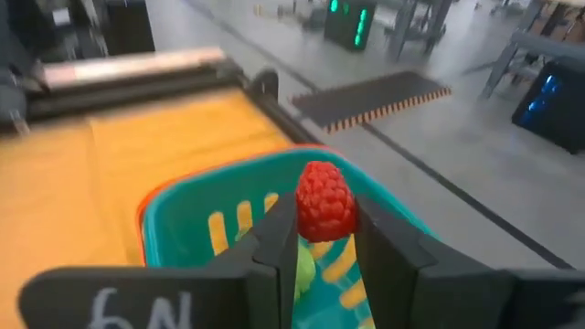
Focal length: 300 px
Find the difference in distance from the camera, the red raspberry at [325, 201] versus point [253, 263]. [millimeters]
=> approx. 46 millimetres
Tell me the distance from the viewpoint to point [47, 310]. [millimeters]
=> approx. 35 millimetres
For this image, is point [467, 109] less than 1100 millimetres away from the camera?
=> no
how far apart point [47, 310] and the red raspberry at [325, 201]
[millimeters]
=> approx. 82 millimetres
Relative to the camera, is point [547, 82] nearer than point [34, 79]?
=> no
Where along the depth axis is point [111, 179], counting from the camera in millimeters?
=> approx. 321 millimetres
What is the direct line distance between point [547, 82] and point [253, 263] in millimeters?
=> approx. 2821 millimetres
